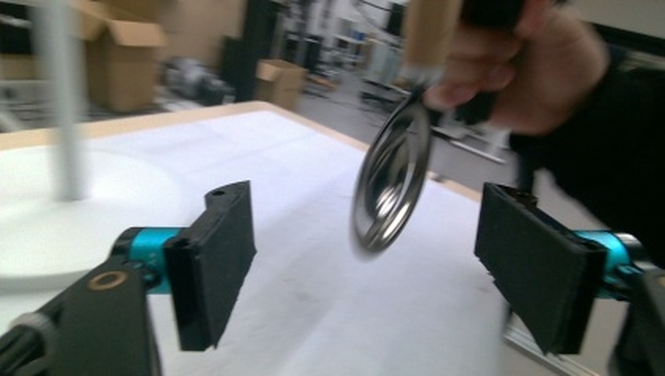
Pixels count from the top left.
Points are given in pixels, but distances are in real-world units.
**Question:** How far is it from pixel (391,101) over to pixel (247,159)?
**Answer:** 137.8 inches

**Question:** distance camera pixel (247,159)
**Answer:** 19.2 inches

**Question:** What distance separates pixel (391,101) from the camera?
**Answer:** 148.6 inches

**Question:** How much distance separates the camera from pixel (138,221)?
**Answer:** 11.8 inches

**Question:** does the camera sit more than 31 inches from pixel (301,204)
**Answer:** No

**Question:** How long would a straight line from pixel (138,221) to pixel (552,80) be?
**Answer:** 13.3 inches

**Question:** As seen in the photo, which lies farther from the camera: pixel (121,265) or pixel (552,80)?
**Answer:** Pixel (552,80)

